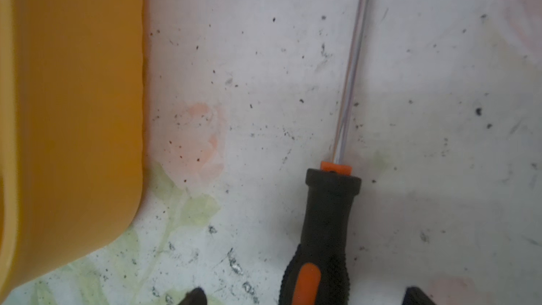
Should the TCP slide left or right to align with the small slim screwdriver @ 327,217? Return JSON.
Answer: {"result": "right"}
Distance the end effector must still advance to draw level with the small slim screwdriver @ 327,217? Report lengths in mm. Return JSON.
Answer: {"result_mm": 19}
